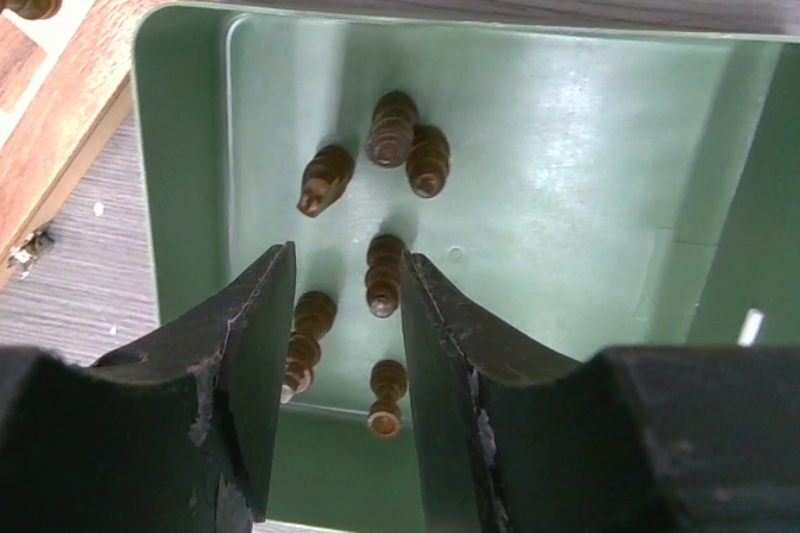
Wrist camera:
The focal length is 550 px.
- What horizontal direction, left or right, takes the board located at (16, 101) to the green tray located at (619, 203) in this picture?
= right
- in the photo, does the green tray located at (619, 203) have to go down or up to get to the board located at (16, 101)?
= up
